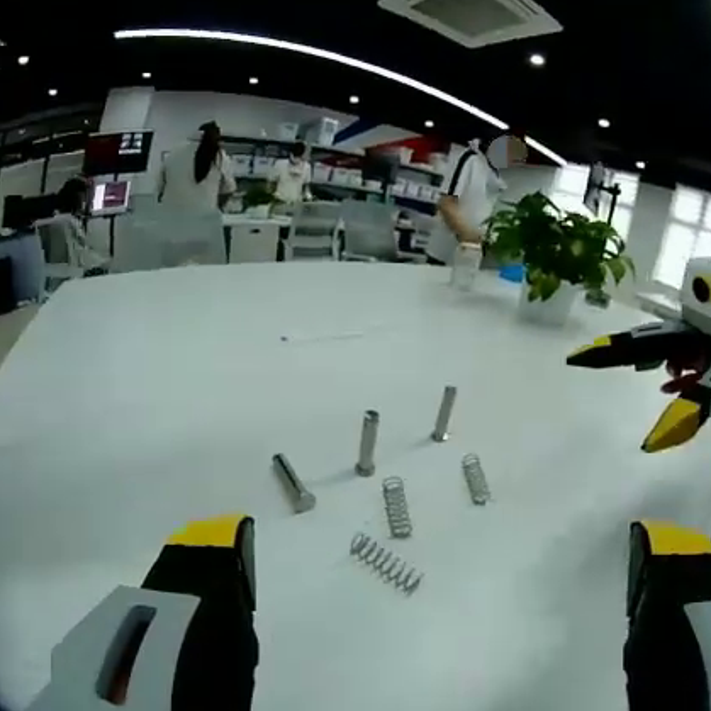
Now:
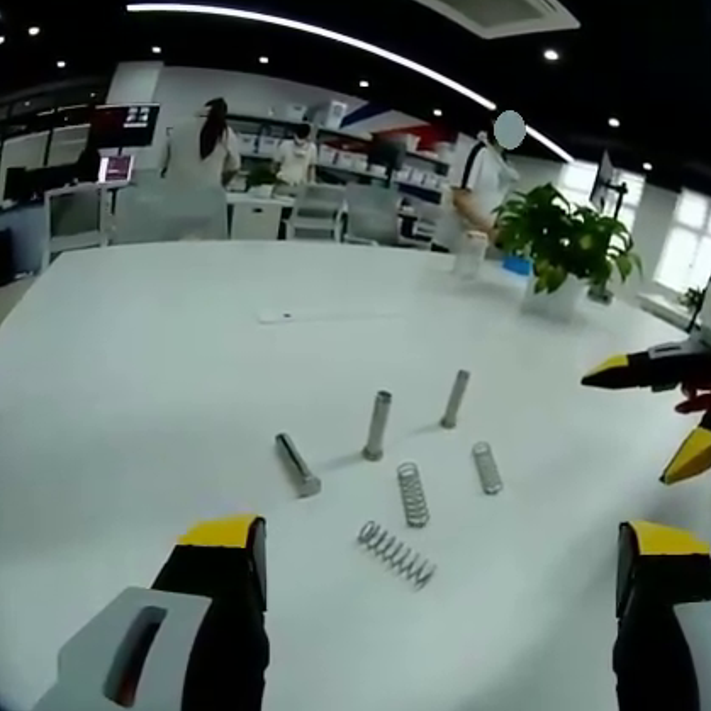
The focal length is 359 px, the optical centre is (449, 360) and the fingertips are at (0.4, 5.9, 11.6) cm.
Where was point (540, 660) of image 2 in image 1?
[531, 664]
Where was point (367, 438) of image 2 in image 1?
[359, 455]
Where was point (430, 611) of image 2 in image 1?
[420, 619]
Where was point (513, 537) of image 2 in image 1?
[502, 544]
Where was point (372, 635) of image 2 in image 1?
[364, 643]
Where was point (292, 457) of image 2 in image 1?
[288, 476]
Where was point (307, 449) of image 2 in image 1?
[302, 467]
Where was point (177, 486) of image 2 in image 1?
[175, 506]
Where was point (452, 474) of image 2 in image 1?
[441, 486]
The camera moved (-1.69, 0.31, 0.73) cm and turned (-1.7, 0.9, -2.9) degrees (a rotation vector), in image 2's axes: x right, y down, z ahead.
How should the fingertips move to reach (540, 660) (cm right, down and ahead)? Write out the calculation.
Match in image 1: (531, 664)
Lens distortion: too large to triangulate
Estimated depth ≈ 14.3 cm
Right of the camera ≈ 5.1 cm
Down from the camera ≈ 16.8 cm
Offset = (right, down, depth) - fingertips = (5.1, 16.8, 14.3) - (0.4, 5.9, 11.6) = (4.7, 10.9, 2.7) cm
Between the fingers? no
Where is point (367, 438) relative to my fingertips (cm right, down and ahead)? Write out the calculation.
Match in image 1: (359, 455)
Lens distortion: too large to triangulate
Estimated depth ≈ 27.0 cm
Right of the camera ≈ -6.4 cm
Down from the camera ≈ 6.1 cm
Offset = (right, down, depth) - fingertips = (-6.4, 6.1, 27.0) - (0.4, 5.9, 11.6) = (-6.8, 0.2, 15.4) cm
Between the fingers? no
